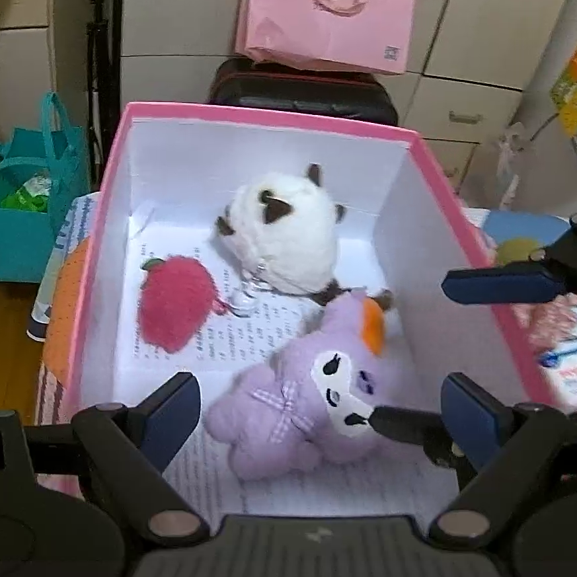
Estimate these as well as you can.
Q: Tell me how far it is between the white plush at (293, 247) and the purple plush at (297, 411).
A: About 4.3 in.
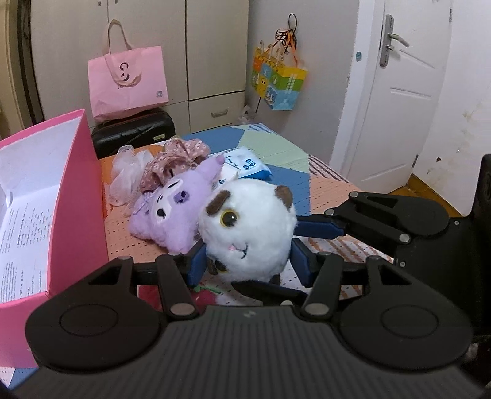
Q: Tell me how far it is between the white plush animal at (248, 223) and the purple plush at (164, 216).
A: About 3.5 in.
